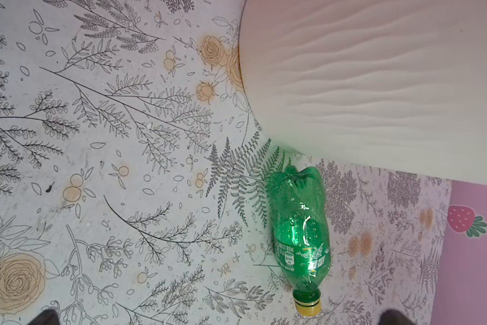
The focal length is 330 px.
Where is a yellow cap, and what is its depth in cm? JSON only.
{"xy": [309, 309], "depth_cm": 37.9}
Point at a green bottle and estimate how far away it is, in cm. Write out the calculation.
Pixel: (300, 233)
Edges: (272, 243), (329, 237)
Span in pixels = √((329 − 272)² + (243 − 237)²) = 57 px
Physical span ≈ 6.2 cm
Depth = focal length × physical span / span in pixels = 330 × 6.2 / 57 = 35.9 cm
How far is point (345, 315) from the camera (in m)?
0.50
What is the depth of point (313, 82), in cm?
27.7
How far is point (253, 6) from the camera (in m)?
0.34
